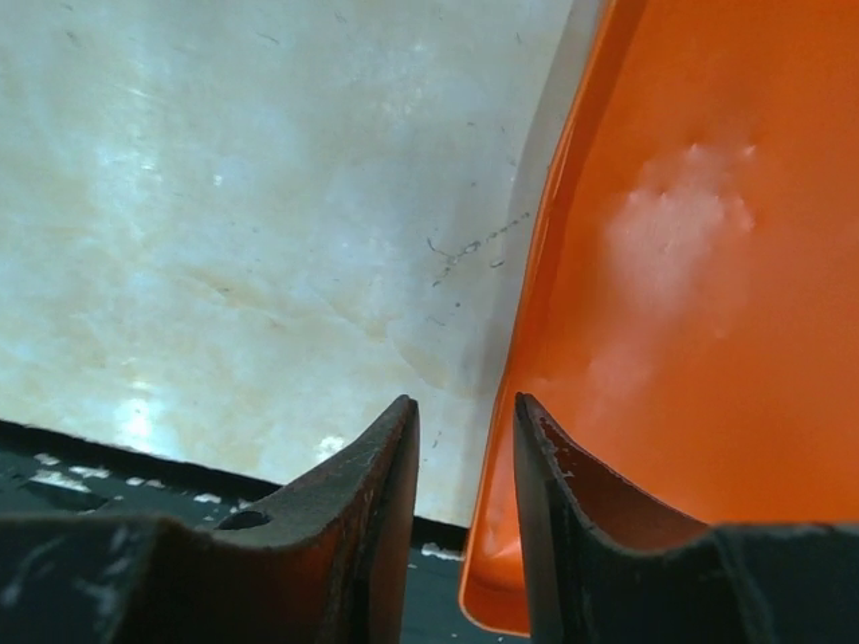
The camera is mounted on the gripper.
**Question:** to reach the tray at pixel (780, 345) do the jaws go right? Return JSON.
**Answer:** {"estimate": true}

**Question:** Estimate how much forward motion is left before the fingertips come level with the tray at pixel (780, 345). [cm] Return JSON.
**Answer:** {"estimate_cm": 2.1}

